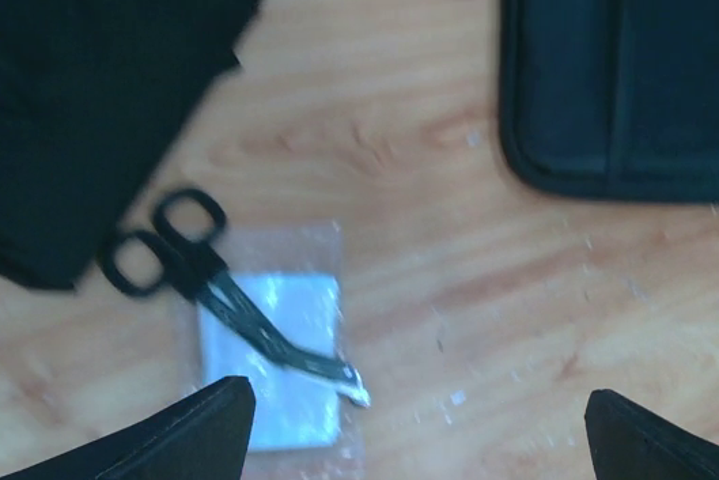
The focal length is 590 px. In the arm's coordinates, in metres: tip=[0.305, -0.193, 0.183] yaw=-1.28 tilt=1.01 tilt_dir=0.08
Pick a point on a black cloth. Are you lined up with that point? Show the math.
Black cloth: at (18, 90)
Spot straight below the gripper: (323, 385)
Error right in the image ≈ -0.143 m
Error up in the image ≈ 0.129 m
Image right, in the arm's axes = (cos(yaw), sin(yaw)) = (cos(-1.28), sin(-1.28)) = (0.287, -0.958)
Image up, in the arm's axes = (-sin(yaw), cos(yaw)) = (0.958, 0.287)
Move = error right × image right + error up × image up = -0.143 × (0.287, -0.958) + 0.129 × (0.958, 0.287) = (0.083, 0.174) m
Goal = tip + move = (0.305, -0.193) + (0.083, 0.174) = (0.388, -0.019) m
Distance to move = √(0.083² + 0.174²) = 0.193 m
Lined up (within 0.02 m)? 0.193 ≥ 0.02, so no
